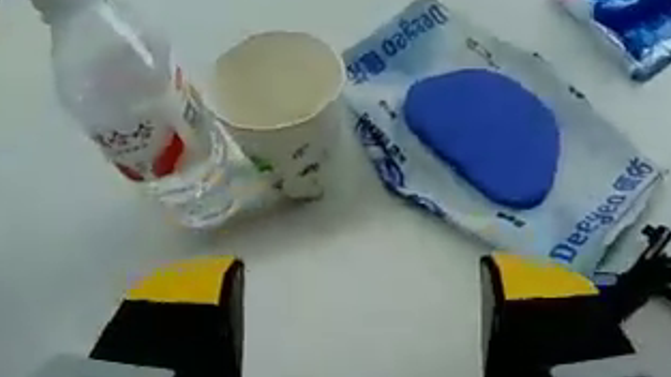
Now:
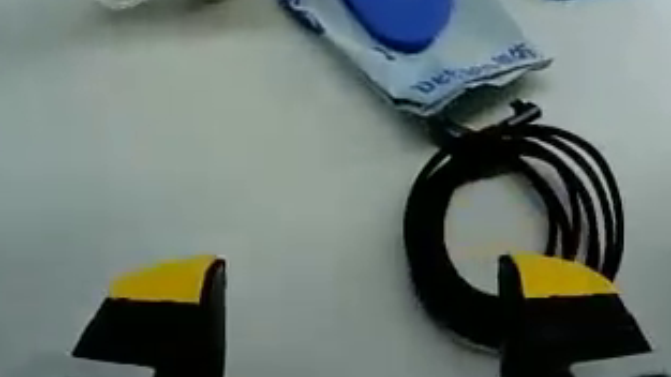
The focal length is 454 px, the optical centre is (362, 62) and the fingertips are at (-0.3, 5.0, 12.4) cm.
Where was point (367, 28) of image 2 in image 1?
[484, 193]
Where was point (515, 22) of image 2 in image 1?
[622, 133]
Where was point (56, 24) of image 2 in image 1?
[143, 254]
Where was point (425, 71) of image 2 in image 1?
[557, 230]
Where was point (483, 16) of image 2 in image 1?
[588, 134]
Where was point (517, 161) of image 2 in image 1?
[664, 288]
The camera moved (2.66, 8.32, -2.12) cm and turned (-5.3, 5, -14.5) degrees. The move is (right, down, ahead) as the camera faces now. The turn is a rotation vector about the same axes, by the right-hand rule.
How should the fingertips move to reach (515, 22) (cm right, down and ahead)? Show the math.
Match in image 1: (622, 133)
Lens distortion: too large to triangulate
Estimated depth: about 28.4 cm
Right of the camera: about 10.0 cm
Down from the camera: about -2.6 cm
Offset = (right, down, depth) - fingertips = (10.0, -2.6, 28.4) - (-0.3, 5.0, 12.4) = (10.3, -7.6, 16.0) cm
Is that point where the fingertips would close? no
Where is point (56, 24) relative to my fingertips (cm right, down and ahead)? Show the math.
Match in image 1: (143, 254)
Lens distortion: too large to triangulate
Estimated depth: about 25.2 cm
Right of the camera: about -20.4 cm
Down from the camera: about -2.5 cm
Offset = (right, down, depth) - fingertips = (-20.4, -2.5, 25.2) - (-0.3, 5.0, 12.4) = (-20.1, -7.5, 12.8) cm
Is that point where the fingertips would close? no
